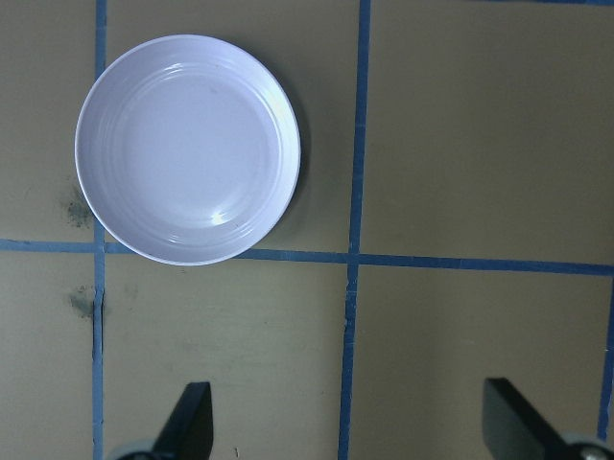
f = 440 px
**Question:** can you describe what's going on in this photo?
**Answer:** a shiny, pale round plate sits in the upper left on a flat tan surface marked with a grid of blue lines. there are a couple of dark smudges near the left side, and two dark gripper fingers poke in along the bottom edge. nothing is being held right now.

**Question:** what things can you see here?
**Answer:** a pale round plate, a tan surface with blue lines, and two dark gripper fingers.

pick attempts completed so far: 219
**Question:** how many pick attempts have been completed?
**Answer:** 219 pick attempts

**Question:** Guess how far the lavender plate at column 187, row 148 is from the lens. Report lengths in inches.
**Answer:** 16.1

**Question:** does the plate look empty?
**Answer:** yes, it's empty

